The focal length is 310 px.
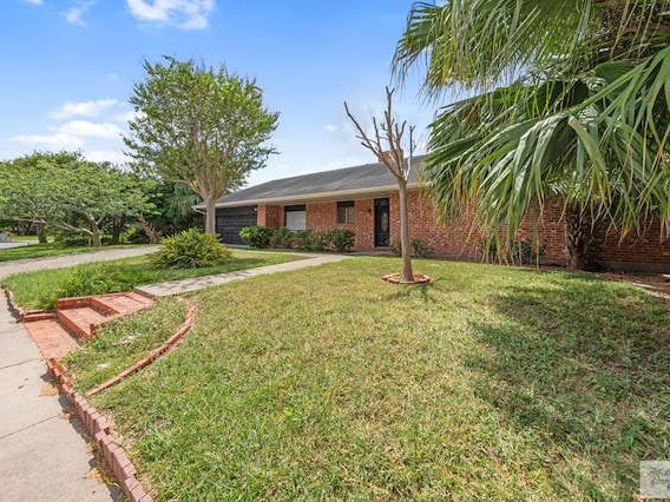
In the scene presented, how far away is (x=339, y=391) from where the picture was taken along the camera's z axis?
245cm

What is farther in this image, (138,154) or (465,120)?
(138,154)

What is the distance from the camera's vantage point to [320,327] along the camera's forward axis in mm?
3815

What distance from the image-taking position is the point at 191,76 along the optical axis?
386 inches

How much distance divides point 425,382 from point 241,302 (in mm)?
3487

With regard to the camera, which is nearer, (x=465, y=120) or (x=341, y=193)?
(x=465, y=120)

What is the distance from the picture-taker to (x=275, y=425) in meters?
2.13

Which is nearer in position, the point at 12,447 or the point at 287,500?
the point at 287,500

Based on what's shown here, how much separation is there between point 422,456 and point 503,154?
2.09 meters

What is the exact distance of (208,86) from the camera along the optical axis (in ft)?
32.2

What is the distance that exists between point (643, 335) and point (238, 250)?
536 inches

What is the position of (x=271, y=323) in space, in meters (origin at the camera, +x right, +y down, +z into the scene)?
(-0.81, 0.94, 4.07)

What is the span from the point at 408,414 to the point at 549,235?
9319 millimetres

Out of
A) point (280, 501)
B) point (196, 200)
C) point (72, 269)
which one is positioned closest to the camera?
point (280, 501)

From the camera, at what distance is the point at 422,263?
8645mm

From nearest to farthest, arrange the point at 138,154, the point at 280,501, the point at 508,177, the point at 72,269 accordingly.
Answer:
the point at 280,501 → the point at 508,177 → the point at 72,269 → the point at 138,154

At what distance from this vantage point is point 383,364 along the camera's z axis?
2.80m

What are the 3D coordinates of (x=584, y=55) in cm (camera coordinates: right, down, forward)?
(241, -188, 285)

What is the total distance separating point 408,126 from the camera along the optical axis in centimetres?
645

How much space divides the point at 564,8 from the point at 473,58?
30.1 inches

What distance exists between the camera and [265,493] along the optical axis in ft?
5.40

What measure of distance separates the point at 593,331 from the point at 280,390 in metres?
3.37

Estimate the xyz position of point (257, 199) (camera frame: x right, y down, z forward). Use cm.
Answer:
(-401, -270, 1645)
